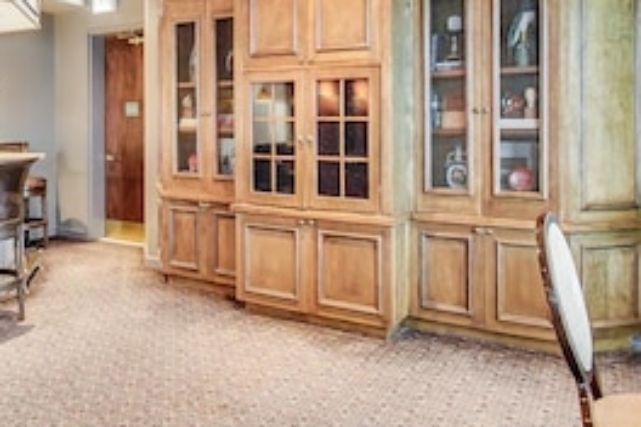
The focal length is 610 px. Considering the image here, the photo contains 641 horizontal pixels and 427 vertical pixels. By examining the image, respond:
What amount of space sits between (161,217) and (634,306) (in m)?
3.45

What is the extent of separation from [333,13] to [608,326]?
247 centimetres

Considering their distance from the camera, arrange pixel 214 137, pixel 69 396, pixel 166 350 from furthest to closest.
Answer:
pixel 214 137, pixel 166 350, pixel 69 396

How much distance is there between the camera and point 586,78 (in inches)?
142

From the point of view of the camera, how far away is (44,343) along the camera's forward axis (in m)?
3.75

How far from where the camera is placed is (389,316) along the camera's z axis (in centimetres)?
396

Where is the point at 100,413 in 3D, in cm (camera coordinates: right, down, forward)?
(-103, 90, 290)

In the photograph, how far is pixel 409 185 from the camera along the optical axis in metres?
4.04

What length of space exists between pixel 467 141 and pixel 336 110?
0.84 m

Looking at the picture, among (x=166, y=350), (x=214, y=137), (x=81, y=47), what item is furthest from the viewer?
(x=81, y=47)

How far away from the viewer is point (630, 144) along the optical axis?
3756 mm

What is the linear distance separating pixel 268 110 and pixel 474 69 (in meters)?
1.41

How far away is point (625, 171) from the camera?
3.77 meters

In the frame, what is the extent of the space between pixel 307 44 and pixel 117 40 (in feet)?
13.1

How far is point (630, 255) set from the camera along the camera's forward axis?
386 cm

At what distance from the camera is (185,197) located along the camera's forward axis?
16.3 feet

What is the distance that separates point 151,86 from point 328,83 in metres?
2.05

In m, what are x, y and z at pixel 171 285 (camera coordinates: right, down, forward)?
(-1.28, 0.56, 5.16)

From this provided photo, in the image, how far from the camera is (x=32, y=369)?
11.0ft

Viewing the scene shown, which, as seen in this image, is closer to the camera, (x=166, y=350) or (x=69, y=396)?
(x=69, y=396)

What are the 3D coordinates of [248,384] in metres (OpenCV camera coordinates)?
(-0.39, 0.85, 3.28)

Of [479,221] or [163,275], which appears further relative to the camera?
[163,275]
